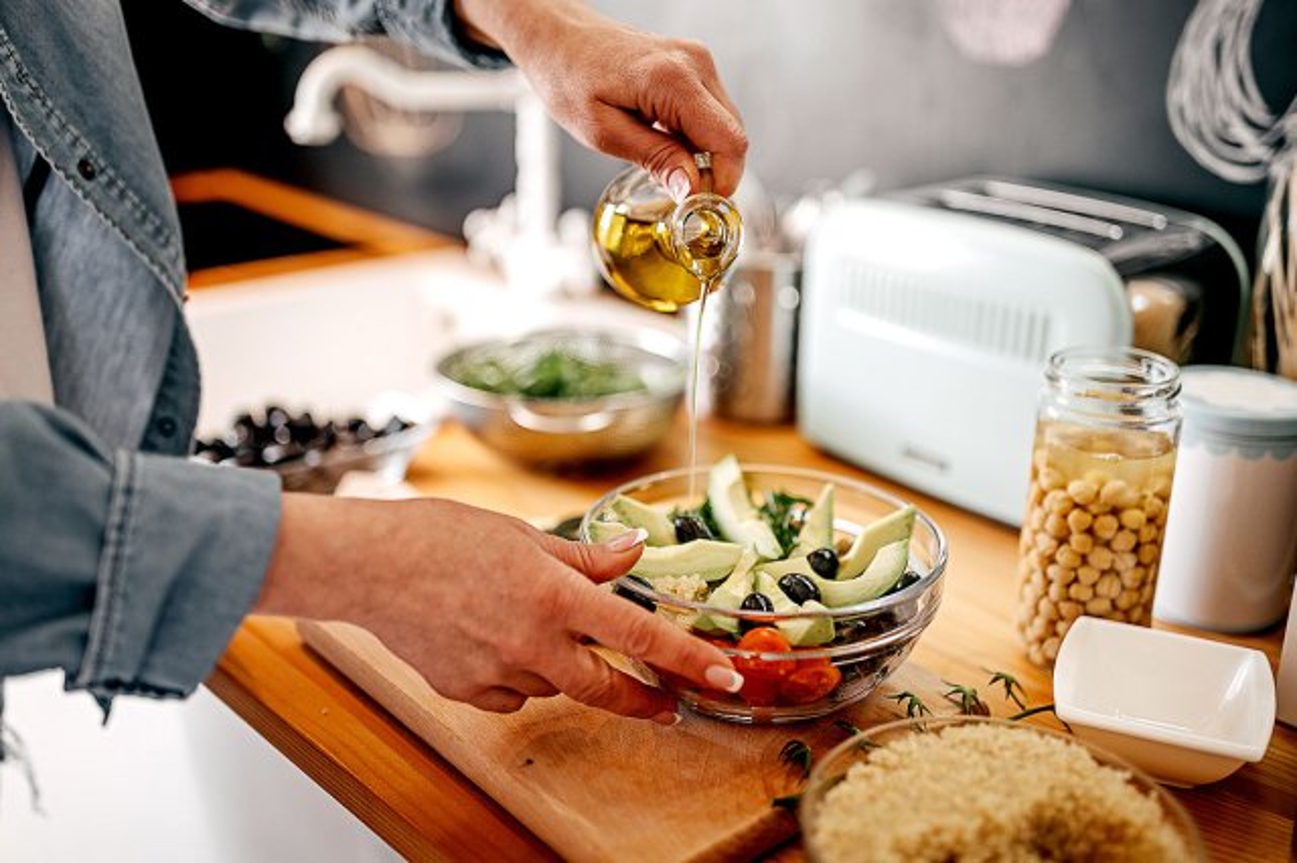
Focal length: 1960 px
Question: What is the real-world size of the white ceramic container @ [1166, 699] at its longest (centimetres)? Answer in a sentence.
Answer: It's 11.8 cm long.

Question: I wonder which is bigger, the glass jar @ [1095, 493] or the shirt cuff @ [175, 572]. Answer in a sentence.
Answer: I think the glass jar.

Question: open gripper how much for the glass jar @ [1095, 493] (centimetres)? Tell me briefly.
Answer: Somewhere near 7.5 cm.

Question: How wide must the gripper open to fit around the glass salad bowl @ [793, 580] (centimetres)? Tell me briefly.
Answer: About 19.0 cm, judging by the image.

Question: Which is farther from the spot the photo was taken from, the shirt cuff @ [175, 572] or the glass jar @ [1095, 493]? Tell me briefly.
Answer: The glass jar, I'd say.

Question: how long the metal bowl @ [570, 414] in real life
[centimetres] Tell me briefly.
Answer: 16.5 cm end to end.

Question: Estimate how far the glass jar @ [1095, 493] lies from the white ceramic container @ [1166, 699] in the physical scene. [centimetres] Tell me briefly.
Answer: Just about 11.7 cm.

